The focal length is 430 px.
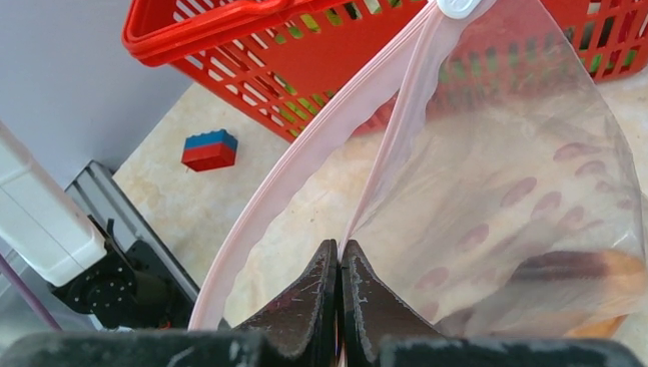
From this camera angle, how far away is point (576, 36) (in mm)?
345

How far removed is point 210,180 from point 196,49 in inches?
10.84

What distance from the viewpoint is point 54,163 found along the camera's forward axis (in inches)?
27.16

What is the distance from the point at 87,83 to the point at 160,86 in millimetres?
111

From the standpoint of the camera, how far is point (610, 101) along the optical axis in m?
0.404

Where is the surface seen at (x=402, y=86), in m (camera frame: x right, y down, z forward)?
(0.024, -0.029, 0.130)

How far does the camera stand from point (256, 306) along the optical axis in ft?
1.589

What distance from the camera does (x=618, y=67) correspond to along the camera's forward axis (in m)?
0.383

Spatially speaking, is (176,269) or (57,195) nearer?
(57,195)

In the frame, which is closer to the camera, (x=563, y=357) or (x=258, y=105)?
(x=563, y=357)

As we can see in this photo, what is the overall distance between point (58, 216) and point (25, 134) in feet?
1.150

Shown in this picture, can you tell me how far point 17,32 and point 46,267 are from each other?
0.357 meters

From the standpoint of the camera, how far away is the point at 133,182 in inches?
25.99

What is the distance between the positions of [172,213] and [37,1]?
0.315 meters

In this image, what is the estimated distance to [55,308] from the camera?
61.5cm

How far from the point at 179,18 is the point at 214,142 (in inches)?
7.50

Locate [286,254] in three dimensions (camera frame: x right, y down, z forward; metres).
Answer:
(-0.041, 0.080, 0.495)

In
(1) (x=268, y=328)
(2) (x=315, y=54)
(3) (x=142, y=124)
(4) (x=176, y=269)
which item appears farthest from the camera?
(3) (x=142, y=124)

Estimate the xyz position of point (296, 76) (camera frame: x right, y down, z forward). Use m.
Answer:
(-0.024, -0.096, 0.396)

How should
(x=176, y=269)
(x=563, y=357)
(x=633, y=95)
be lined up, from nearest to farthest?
(x=563, y=357) → (x=633, y=95) → (x=176, y=269)

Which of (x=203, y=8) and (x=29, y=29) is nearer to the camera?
(x=203, y=8)

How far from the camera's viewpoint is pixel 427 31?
0.122m

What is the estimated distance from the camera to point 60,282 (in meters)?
0.402
